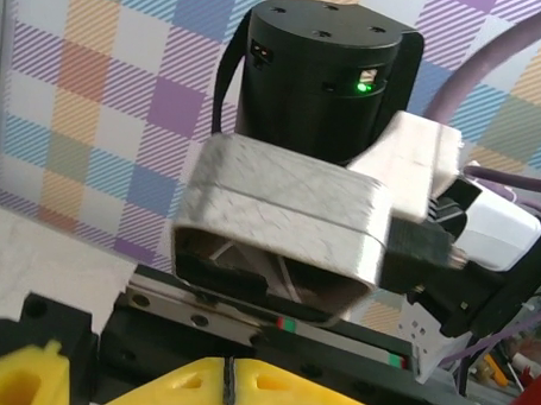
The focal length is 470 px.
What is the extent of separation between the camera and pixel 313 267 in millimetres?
102

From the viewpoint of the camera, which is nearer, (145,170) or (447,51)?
(447,51)

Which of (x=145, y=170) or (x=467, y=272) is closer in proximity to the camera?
(x=467, y=272)

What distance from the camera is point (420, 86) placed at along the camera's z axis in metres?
0.75

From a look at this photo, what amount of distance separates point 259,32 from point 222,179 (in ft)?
0.29

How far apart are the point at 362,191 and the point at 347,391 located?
0.07 meters

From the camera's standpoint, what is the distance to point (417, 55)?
0.19 m

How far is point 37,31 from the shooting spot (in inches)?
30.46

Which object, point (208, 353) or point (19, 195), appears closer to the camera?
point (208, 353)

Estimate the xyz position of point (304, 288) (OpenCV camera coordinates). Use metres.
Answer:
(0.008, 0.021, 0.114)

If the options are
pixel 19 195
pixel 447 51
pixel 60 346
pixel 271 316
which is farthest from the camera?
pixel 19 195

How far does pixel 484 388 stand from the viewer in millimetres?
925

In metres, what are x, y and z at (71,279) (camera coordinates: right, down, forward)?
(-0.343, 0.134, 0.777)

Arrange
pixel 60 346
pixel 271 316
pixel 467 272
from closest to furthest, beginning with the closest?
1. pixel 60 346
2. pixel 271 316
3. pixel 467 272

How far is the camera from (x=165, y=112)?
81.6 centimetres

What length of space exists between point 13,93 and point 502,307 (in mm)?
844

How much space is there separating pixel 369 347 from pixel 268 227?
0.08m

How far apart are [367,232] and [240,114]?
106 millimetres

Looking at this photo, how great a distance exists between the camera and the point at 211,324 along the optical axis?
14.7 centimetres

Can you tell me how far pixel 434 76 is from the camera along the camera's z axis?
74.5cm

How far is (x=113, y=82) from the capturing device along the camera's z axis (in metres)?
0.80

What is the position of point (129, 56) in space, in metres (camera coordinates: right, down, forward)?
(-0.241, -0.249, 0.779)

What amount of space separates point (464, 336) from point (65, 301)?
58.8cm
